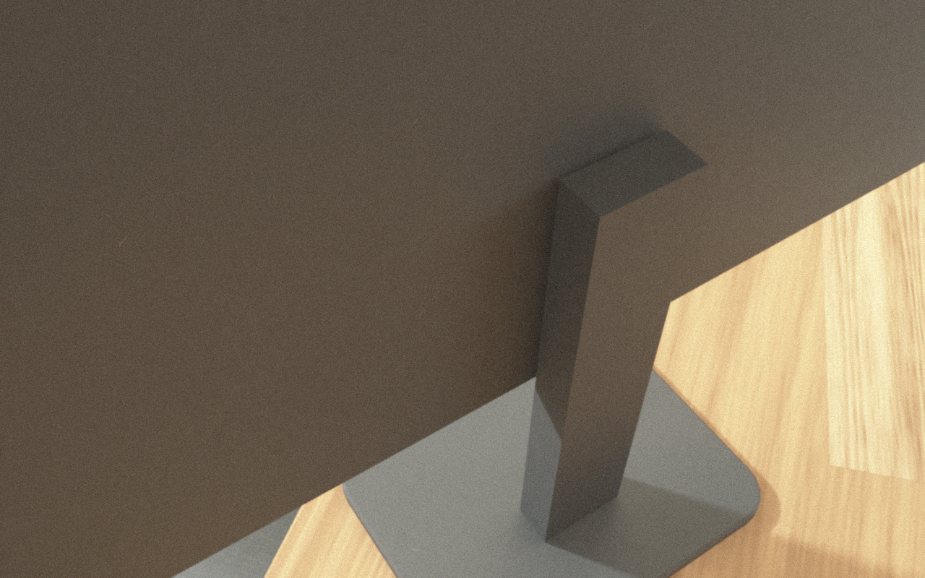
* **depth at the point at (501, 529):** 22.7 inches.
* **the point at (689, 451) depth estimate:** 24.1 inches.
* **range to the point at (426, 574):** 21.9 inches.
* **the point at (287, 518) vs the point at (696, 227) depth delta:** 31.7 inches.
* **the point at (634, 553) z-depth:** 22.3 inches.
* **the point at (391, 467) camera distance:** 23.7 inches.
